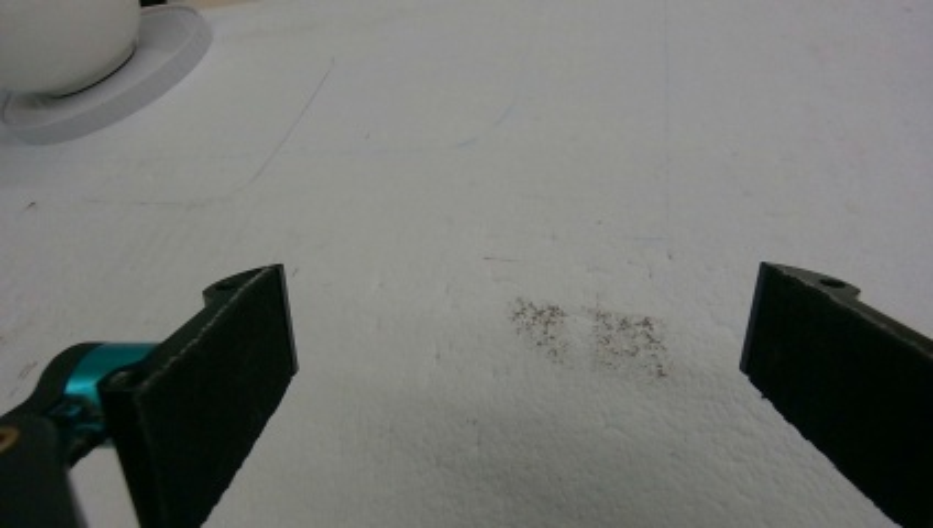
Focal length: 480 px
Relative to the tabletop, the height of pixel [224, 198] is 0.0 cm.
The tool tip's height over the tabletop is 5.0 cm.
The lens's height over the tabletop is 14.3 cm.
